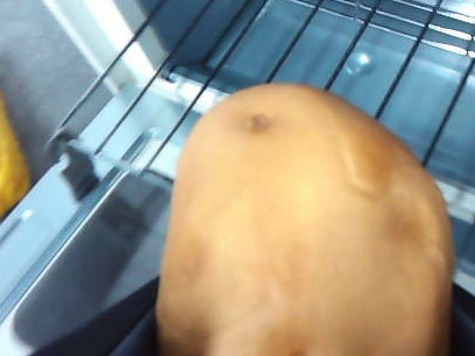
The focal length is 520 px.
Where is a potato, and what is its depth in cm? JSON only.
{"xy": [304, 293], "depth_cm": 8.0}
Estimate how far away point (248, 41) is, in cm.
28.7
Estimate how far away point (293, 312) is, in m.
0.08
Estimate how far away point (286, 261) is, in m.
0.08
